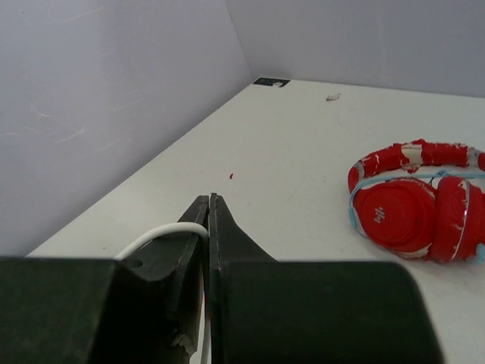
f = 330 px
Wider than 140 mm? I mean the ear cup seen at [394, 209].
no
